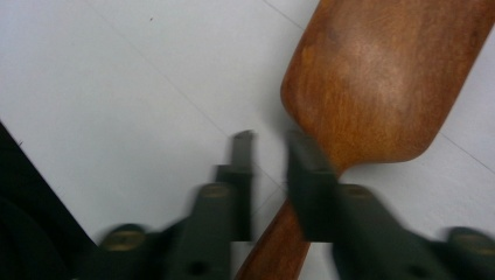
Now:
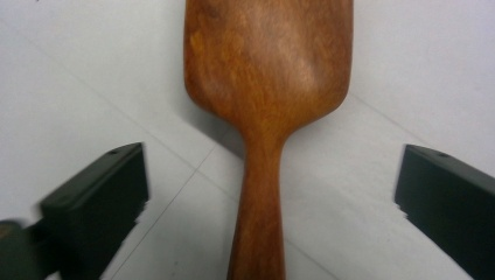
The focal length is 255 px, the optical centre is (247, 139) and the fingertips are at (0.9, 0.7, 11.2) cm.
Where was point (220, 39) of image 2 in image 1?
[329, 60]
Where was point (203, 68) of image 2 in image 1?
[304, 79]
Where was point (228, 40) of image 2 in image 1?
[336, 63]
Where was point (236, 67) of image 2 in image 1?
[333, 89]
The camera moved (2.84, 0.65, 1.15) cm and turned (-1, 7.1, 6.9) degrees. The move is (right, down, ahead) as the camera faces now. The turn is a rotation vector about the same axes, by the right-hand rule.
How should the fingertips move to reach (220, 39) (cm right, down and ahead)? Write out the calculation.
In image 1: (329, 60)
Lens distortion: small
Without the rotation = (329, 60) rotated by (1, -7.1, -6.9) degrees = (286, 50)
Shift in x = 286 - 220 = 66 px
Pixels from centre = 286 - 247 = 39 px
Depth = (focal length * move right - pixels from centre * move ahead) / shift = (255 * 2.84 - 39 * 1.15) / 66 = (724.2 - 44.85) / 66 = 679.35 / 66 = 10.3 cm
Right of the camera = (x - centre x) * depth / focal length = (220 - 247) * 10.3 / 255 = -1.1 cm
Down from the camera = (y - centre y) * depth / focal length = (39 - 139) * 10.3 / 255 = -4.0 cm
Offset = (right, down, depth) - fingertips = (-1.1, -4.0, 10.3) - (0.9, 0.7, 11.2) = (-2.0, -4.7, -0.9) cm
Between the fingers? no
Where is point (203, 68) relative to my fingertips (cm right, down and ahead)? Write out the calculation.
In image 1: (304, 79)
Lens distortion: small
Without the rotation = (304, 79) rotated by (1, -7.1, -6.9) degrees = (264, 71)
Shift in x = 264 - 203 = 61 px
Pixels from centre = 264 - 247 = 17 px
Depth = (focal length * move right - pixels from centre * move ahead) / shift = (255 * 2.84 - 17 * 1.15) / 61 = (724.2 - 19.55) / 61 = 704.65 / 61 = 11.6 cm
Right of the camera = (x - centre x) * depth / focal length = (203 - 247) * 11.6 / 255 = -2.0 cm
Down from the camera = (y - centre y) * depth / focal length = (68 - 139) * 11.6 / 255 = -3.2 cm
Offset = (right, down, depth) - fingertips = (-2.0, -3.2, 11.6) - (0.9, 0.7, 11.2) = (-2.9, -3.9, 0.4) cm
Between the fingers? no
